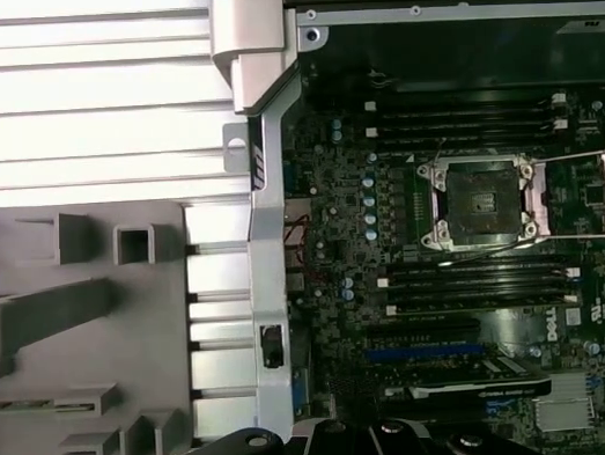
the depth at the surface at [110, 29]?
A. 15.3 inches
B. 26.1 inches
A.
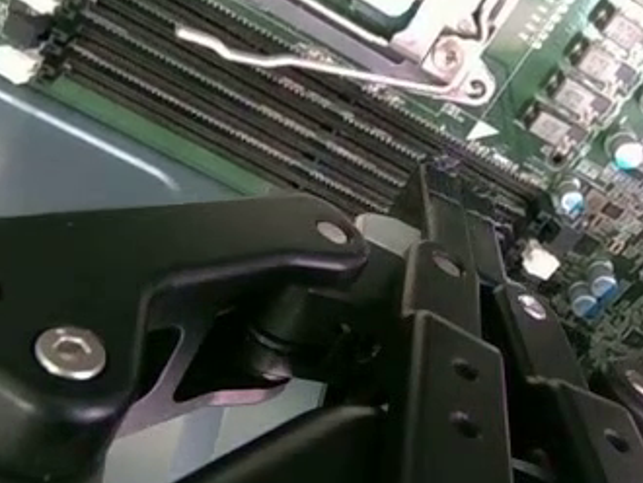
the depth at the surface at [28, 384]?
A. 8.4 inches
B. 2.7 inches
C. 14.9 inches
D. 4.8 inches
B.
